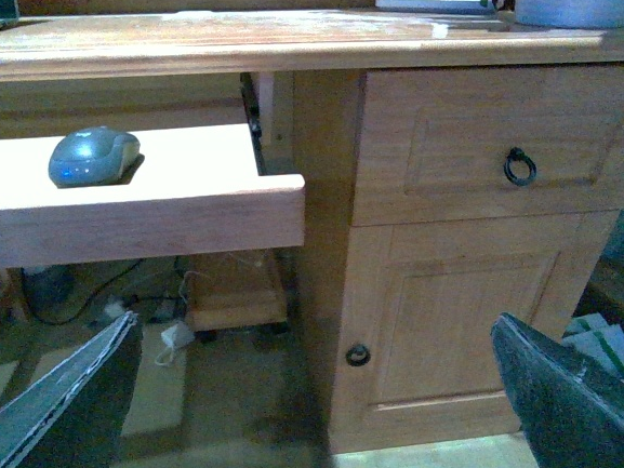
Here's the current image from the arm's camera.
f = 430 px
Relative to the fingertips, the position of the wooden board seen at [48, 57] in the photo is higher.
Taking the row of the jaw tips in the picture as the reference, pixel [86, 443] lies below it.
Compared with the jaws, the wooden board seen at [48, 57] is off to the left.
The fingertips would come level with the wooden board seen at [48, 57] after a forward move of 350 millimeters.
